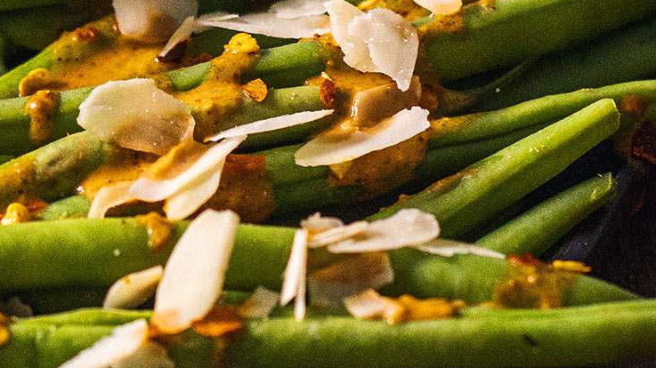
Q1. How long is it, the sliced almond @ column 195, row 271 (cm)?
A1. 1.7cm.

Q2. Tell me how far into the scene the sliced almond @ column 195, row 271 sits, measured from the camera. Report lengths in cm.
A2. 26.6cm.

